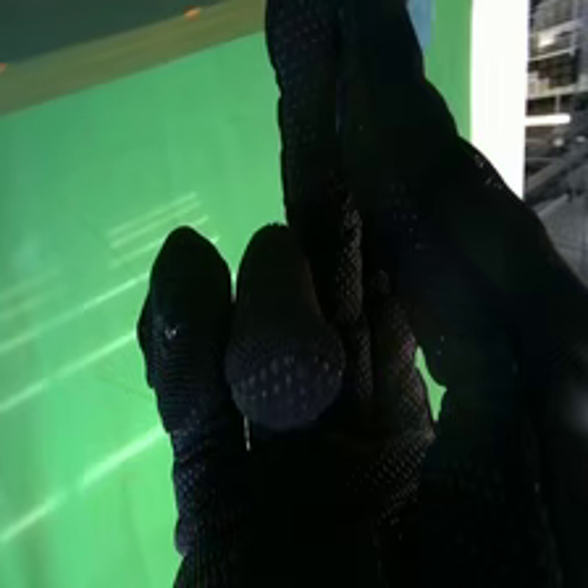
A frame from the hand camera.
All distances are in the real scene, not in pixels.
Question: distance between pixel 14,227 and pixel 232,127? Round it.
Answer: Best guess: 47 centimeters.

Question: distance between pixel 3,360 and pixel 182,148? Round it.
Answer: Best guess: 47 centimeters.

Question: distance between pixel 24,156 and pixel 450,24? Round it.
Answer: Best guess: 116 centimeters.

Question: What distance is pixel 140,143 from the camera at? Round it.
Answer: Looks like 65 centimeters.

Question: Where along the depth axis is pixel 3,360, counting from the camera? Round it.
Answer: Depth: 65 centimeters.

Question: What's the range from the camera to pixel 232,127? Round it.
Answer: Estimated at 71 centimeters.

